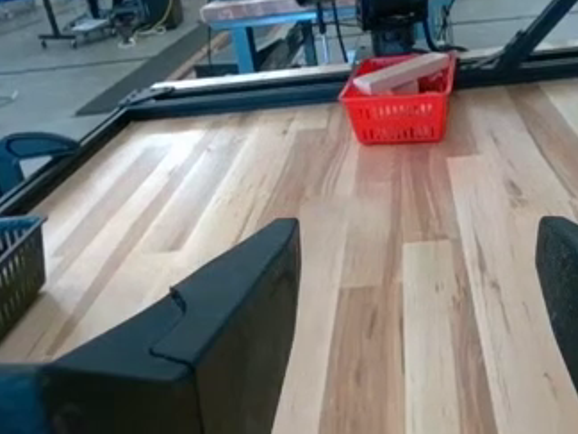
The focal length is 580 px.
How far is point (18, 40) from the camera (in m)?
4.689
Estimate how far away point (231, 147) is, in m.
0.665
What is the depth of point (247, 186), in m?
0.564
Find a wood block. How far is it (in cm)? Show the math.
Location: (380, 81)
Opposite edges: (361, 88), (449, 58)
Span in the image = √((449 - 361)² + (88 - 58)²) = 93 px
Actual span ≈ 10.8 cm
Depth = focal length · actual span / span in the image = 580 · 10.8 / 93 = 67.4 cm
